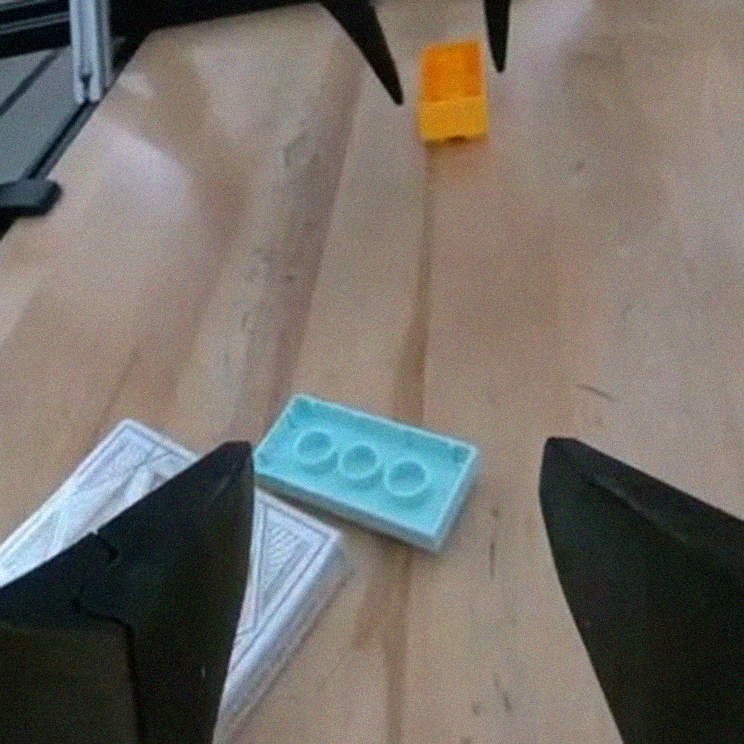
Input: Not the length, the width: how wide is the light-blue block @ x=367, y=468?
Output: 34 mm
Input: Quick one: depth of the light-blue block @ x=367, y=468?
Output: 221 mm
